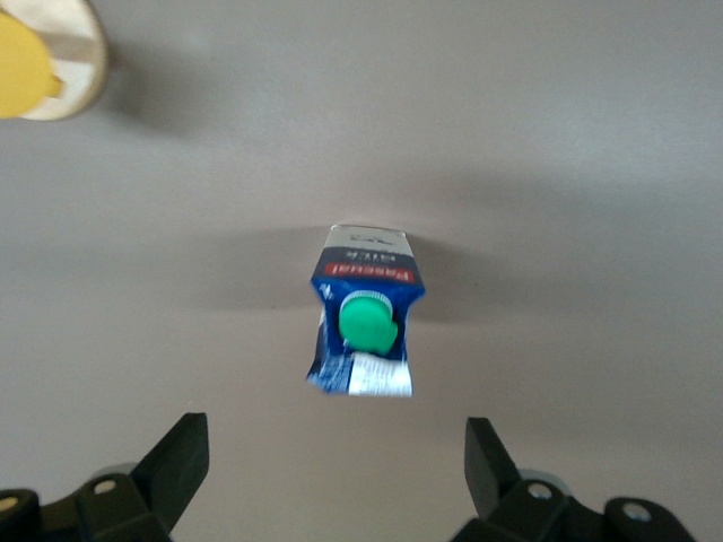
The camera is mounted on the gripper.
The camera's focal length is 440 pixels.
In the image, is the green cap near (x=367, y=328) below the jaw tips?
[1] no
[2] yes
[1]
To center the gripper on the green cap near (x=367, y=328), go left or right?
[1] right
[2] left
[1]
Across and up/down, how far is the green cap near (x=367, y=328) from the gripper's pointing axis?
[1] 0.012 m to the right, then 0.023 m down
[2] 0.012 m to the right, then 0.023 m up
[2]
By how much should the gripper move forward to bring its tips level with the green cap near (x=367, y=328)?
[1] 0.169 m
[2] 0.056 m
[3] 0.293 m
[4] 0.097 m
[4]
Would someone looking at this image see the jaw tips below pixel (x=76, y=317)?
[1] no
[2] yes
[2]
